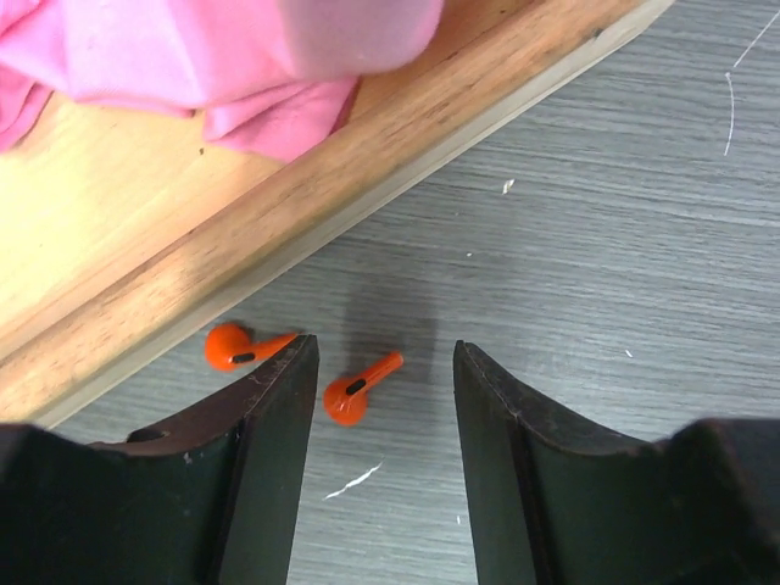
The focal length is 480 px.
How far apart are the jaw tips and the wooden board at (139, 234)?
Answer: Roughly 96 mm
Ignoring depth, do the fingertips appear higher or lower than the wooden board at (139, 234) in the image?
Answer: Lower
